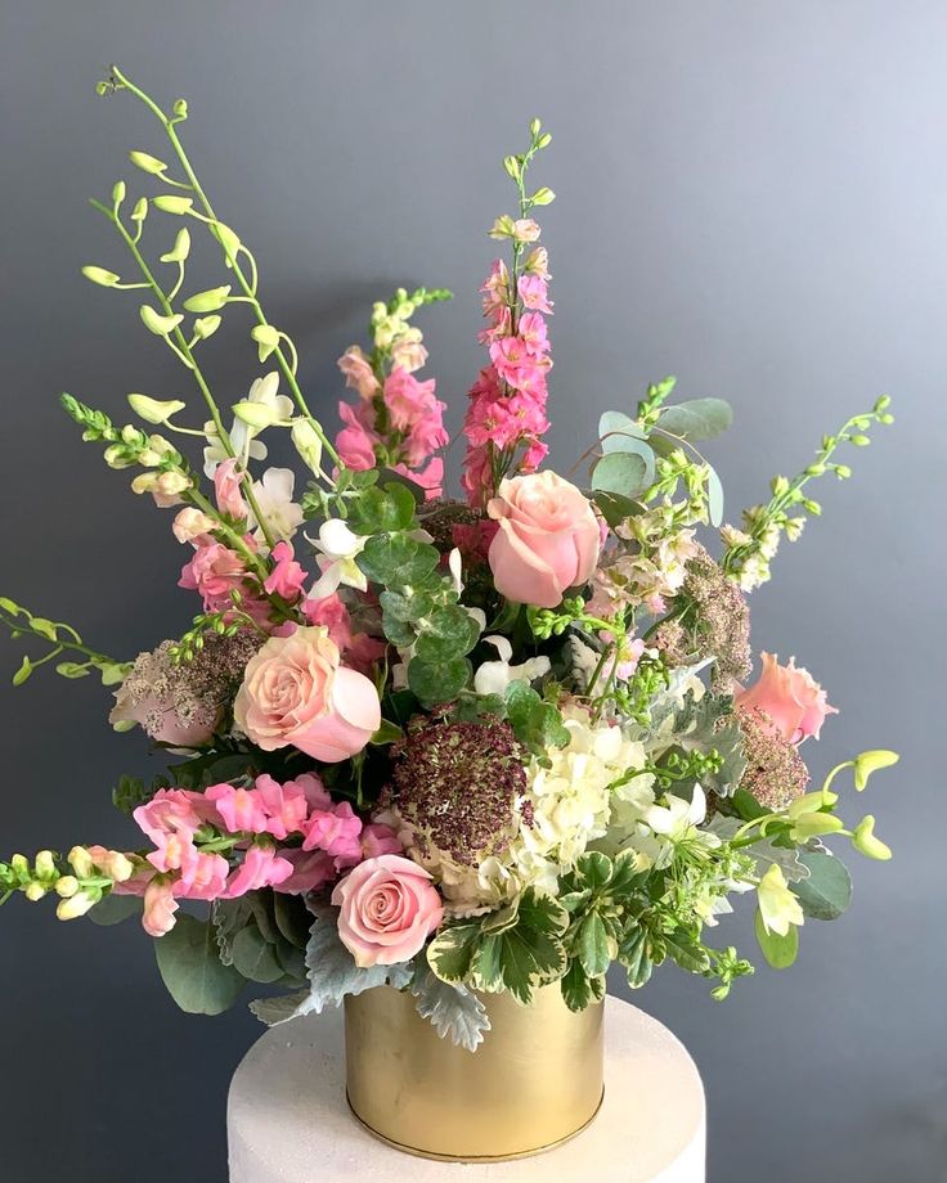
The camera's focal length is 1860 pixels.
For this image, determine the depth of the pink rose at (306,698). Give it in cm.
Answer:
103.0 cm from the camera.
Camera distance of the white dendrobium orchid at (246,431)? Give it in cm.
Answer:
That's 108.1 cm.
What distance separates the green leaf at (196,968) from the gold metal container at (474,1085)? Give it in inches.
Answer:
Roughly 7.2 in.
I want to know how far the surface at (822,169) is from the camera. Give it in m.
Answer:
Depth: 1.393 m.
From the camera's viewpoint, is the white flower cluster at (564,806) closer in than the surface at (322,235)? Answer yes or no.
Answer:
yes
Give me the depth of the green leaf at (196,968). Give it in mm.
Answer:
Its depth is about 1113 mm.
